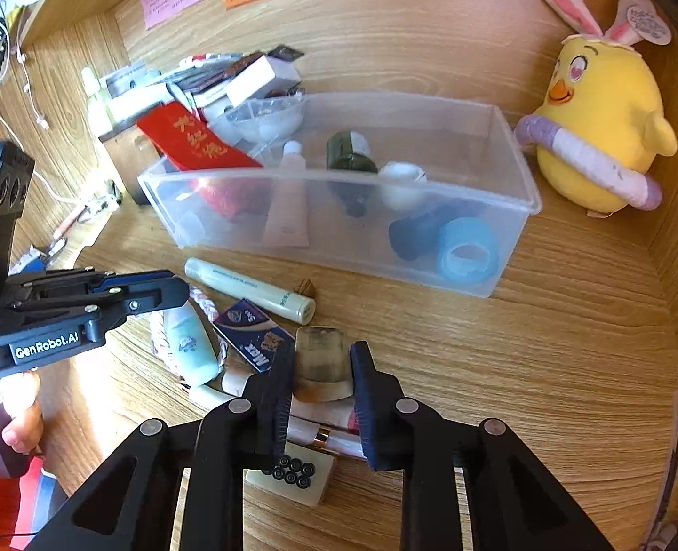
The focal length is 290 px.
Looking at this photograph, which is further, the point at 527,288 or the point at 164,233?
the point at 164,233

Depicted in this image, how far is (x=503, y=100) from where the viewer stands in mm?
262

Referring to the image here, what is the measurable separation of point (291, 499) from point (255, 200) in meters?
0.155

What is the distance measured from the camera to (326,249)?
0.179 meters

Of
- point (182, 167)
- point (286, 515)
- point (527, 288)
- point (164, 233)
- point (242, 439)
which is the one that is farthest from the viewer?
point (164, 233)

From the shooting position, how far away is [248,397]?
0.079 m

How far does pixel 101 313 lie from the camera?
101 mm

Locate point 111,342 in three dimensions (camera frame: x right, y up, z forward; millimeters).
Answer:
(-176, -52, 171)

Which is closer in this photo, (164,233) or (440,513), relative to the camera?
(440,513)

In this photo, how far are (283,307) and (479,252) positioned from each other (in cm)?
11.0

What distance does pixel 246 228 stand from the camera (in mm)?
188

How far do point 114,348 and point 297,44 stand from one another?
15.69 inches

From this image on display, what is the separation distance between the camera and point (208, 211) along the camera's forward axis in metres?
0.185

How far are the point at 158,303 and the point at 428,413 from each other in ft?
0.486

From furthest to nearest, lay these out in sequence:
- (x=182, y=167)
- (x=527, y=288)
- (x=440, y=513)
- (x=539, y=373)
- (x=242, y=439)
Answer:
(x=182, y=167) > (x=527, y=288) > (x=539, y=373) > (x=242, y=439) > (x=440, y=513)

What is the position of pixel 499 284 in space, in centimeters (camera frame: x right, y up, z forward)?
(10.4, -0.6, 16.7)

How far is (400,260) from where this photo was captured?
165 millimetres

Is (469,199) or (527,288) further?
(527,288)

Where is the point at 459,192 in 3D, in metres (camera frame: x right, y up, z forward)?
(0.052, 0.036, 0.115)

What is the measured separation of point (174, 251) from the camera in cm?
23.1

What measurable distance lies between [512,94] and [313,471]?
1.304 ft

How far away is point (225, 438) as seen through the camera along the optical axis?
0.197 ft

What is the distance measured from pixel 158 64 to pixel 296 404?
574mm
